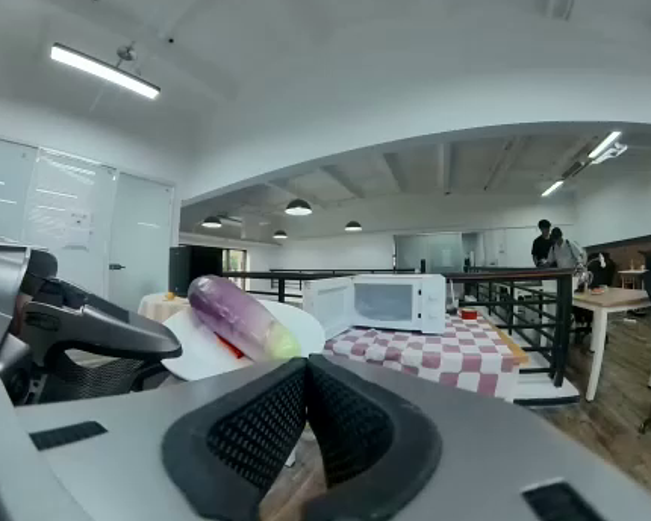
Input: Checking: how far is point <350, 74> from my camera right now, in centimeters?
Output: ~207.9 cm
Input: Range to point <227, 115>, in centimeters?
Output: ~294.9 cm
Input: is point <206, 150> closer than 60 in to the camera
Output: nope
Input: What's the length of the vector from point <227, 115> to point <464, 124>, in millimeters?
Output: ~3213 mm
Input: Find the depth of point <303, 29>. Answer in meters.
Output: ~1.926 m
